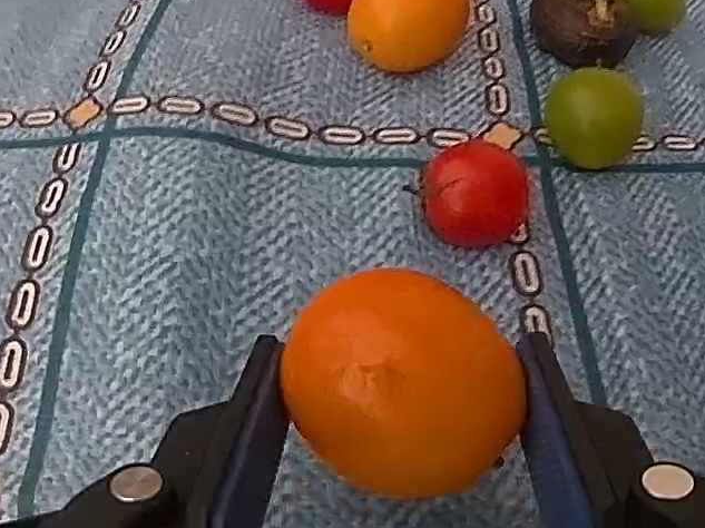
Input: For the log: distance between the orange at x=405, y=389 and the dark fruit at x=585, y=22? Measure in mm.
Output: About 161 mm.
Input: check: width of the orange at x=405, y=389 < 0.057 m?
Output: Yes.
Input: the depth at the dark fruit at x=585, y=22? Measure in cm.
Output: About 22.0 cm.
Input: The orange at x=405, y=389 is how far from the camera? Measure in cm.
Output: About 9.7 cm.
